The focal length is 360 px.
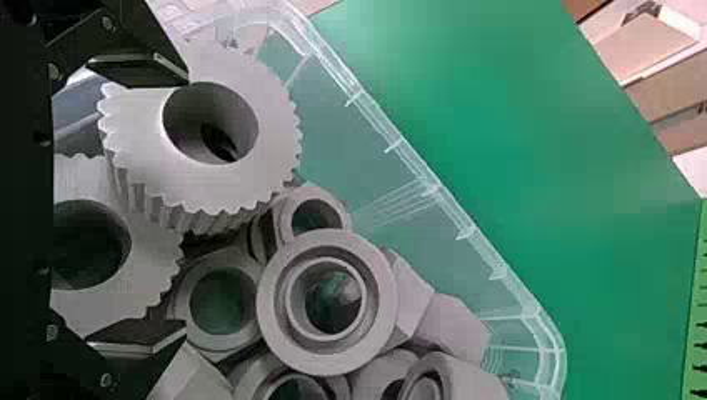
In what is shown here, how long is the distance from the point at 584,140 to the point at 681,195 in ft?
1.252

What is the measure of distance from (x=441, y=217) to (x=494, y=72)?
445mm

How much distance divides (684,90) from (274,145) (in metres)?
2.138

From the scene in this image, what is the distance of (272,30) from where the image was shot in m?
0.272

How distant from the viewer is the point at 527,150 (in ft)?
2.055

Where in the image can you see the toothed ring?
(272, 150)

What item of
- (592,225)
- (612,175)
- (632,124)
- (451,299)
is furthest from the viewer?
(632,124)

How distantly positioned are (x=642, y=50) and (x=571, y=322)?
2238 mm

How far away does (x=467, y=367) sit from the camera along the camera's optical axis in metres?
0.270

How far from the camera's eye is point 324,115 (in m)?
0.303

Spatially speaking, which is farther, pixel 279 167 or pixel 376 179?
pixel 376 179

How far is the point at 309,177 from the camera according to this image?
1.188 feet

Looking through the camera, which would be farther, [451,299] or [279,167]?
[451,299]

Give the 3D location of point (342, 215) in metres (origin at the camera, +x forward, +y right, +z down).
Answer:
(0.341, -0.012, 0.012)

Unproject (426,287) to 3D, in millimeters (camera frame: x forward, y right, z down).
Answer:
(313, 61, 73)

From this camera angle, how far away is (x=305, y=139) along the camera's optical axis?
332mm

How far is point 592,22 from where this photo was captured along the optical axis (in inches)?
86.95

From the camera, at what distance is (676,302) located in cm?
72.1
